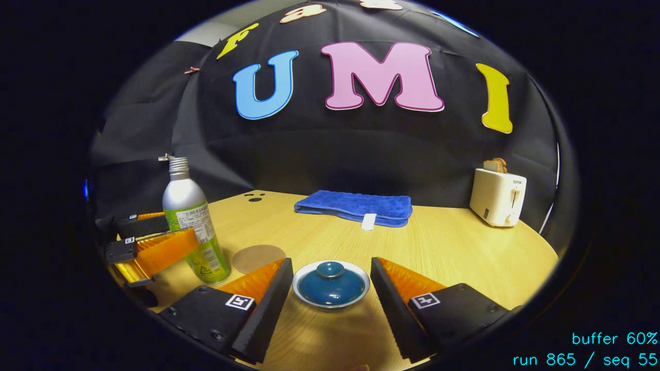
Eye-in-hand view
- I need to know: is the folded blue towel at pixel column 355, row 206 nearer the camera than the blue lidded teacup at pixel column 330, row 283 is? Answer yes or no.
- No
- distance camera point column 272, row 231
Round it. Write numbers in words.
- Thirty-seven centimetres
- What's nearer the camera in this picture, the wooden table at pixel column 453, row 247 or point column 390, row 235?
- The wooden table at pixel column 453, row 247
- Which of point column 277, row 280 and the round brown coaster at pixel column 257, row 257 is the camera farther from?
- The round brown coaster at pixel column 257, row 257
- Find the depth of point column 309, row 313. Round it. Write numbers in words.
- Fourteen centimetres
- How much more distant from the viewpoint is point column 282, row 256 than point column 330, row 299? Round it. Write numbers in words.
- Fifteen centimetres
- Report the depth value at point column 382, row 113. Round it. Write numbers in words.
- Forty-four centimetres
